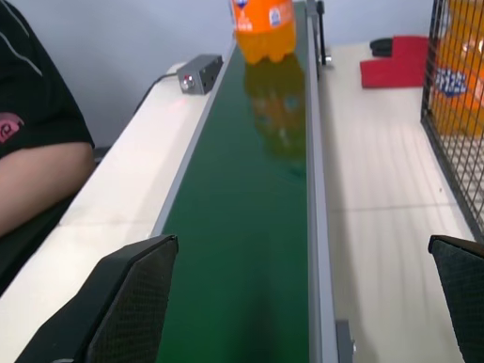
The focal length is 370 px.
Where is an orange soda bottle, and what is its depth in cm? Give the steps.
Position in the image: (262, 11)
Edges: (235, 26), (294, 22)
Size in pixels = sqrt((294 - 235)^2 + (26 - 22)^2) = 59 px
Physical size ≈ 6.1 cm
Distance from the camera = focal length * physical size / size in pixels = 370 * 6.1 / 59 = 38.3 cm
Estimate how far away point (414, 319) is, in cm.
21.6
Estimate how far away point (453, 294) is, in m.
0.091
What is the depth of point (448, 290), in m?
0.094
